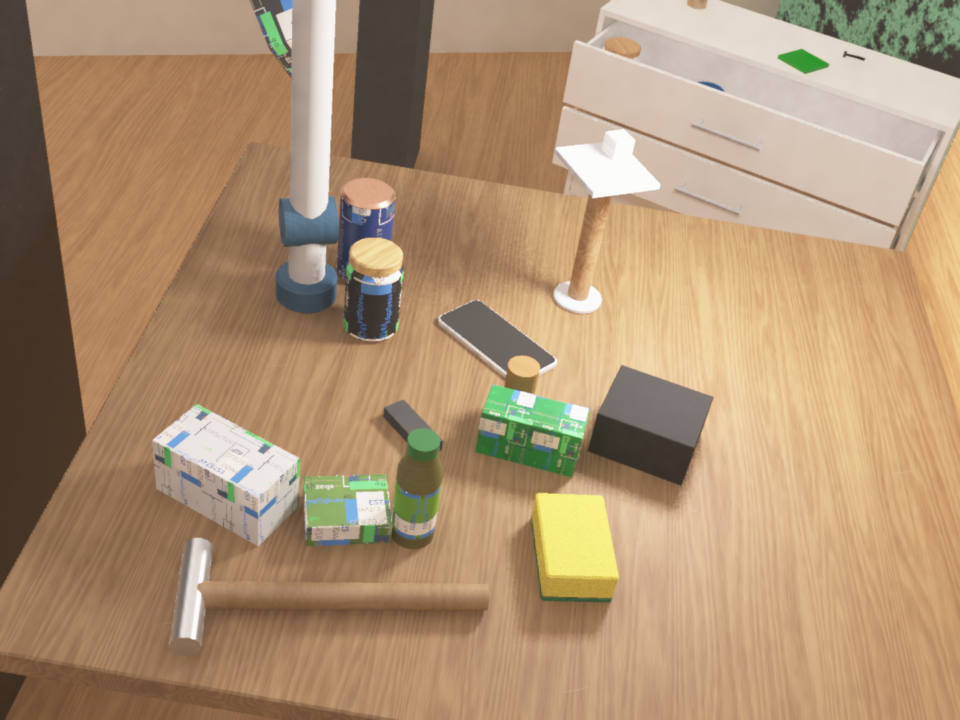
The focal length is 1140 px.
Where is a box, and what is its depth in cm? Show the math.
Position in the image: (531, 430)
Opposite edges: (481, 418), (580, 443)
Apparent size = √((580 − 481)² + (443 − 418)²) = 102 px
Real size ≈ 10.6 cm
Distance from the camera = focal length × real size / apparent size = 1140 × 10.6 / 102 = 118.5 cm
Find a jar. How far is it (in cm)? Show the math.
Position in the image: (373, 289)
Opposite edges: (370, 341), (376, 238)
Apparent size = √((376 − 370)² + (341 − 238)²) = 103 px
Real size ≈ 12.0 cm
Distance from the camera = focal length × real size / apparent size = 1140 × 12.0 / 103 = 132.8 cm
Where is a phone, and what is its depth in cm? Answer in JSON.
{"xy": [492, 337], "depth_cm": 136.2}
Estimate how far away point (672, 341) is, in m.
1.413
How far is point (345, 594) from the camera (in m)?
1.030
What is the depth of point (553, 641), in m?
1.047
